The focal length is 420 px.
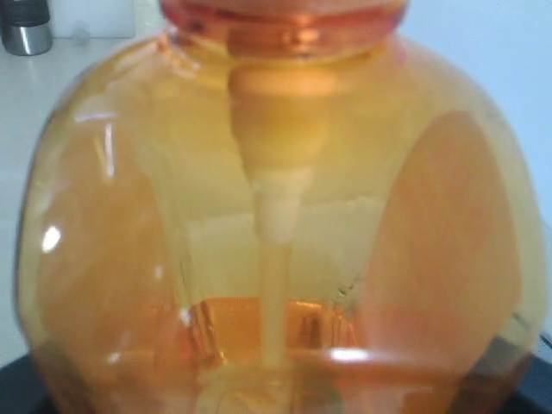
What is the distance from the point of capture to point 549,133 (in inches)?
21.11

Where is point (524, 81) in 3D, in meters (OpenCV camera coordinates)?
(0.316, -0.136, 0.543)

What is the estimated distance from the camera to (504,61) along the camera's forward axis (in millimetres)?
550

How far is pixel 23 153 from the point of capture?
52.0cm

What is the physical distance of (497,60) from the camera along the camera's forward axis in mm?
554

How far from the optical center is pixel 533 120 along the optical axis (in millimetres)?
545

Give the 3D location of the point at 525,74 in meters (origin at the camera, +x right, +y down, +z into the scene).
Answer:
(0.316, -0.144, 0.542)

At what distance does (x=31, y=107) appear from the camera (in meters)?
0.600

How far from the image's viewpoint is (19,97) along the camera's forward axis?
615mm

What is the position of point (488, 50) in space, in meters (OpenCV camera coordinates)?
(0.277, -0.180, 0.556)

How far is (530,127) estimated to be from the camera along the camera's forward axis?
549mm

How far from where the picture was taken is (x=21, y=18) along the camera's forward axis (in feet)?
2.355
